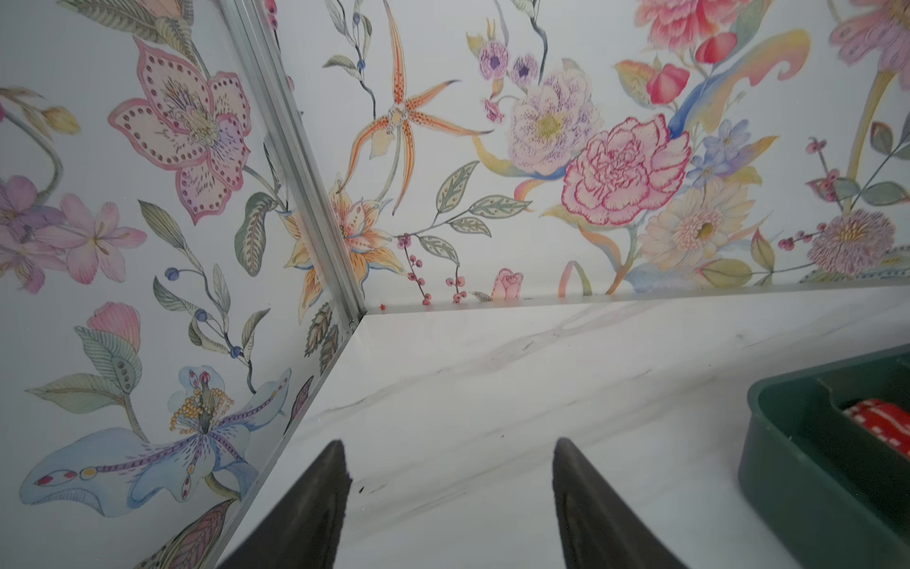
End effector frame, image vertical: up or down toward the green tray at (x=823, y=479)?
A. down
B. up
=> A
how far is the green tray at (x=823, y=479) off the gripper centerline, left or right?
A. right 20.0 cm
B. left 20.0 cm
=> A
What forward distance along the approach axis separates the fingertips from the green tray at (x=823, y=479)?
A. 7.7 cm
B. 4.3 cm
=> B
